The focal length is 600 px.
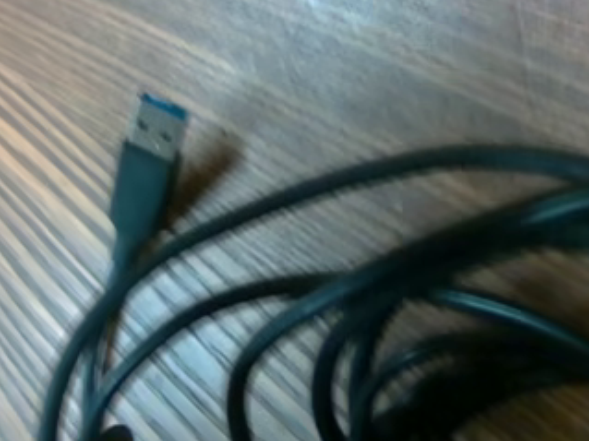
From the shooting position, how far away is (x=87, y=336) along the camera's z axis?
0.562 feet

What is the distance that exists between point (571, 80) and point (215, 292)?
0.09m

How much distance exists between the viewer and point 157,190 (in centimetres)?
14.6

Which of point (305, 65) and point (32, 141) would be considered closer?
point (305, 65)

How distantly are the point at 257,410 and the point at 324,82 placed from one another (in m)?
0.08

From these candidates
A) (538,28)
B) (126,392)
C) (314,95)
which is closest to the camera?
(538,28)

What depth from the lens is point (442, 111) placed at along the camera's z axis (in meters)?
0.12

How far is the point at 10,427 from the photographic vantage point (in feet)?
0.63

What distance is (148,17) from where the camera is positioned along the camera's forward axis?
0.537 feet

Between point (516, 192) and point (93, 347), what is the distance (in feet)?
0.40

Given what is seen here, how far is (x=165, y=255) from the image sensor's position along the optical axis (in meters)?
0.16

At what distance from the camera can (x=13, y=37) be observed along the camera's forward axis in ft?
0.65

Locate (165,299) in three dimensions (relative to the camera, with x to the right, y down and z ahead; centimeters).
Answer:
(-3.4, 2.1, 15.7)

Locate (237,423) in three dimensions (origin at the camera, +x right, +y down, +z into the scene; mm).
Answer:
(-14, 48, 139)

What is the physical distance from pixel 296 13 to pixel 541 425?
3.93 inches

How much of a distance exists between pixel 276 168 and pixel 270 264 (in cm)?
2.2

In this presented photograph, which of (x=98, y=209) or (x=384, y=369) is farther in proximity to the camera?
(x=98, y=209)

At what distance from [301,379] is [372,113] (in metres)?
0.06

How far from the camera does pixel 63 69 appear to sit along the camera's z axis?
18.3 centimetres

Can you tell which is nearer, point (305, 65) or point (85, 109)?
point (305, 65)

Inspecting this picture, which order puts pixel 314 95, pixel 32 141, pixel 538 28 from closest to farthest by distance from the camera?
1. pixel 538 28
2. pixel 314 95
3. pixel 32 141

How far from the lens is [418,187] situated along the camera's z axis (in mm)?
121

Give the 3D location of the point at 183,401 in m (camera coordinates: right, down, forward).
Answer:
(-0.029, 0.047, 0.153)
